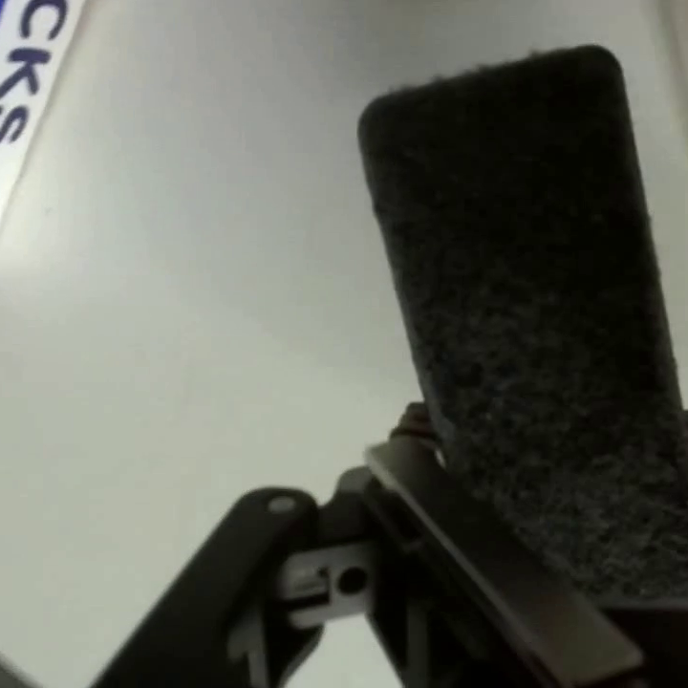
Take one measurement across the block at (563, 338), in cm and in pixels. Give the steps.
True size ≈ 5.0 cm
Edges: (415, 367), (667, 319)
Size in pixels = √((667 - 415)² + (367 - 319)²) = 257 px
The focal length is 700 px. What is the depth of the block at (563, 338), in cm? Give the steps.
Distance = focal length × true size / size in pixels = 700 × 5.0 / 257 = 13.6 cm
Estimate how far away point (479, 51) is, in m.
0.21
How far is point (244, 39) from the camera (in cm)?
22.2
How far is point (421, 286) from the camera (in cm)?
13.3
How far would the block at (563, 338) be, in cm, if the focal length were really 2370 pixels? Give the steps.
Distance = focal length × true size / size in pixels = 2370 × 5.0 / 257 = 46.1 cm
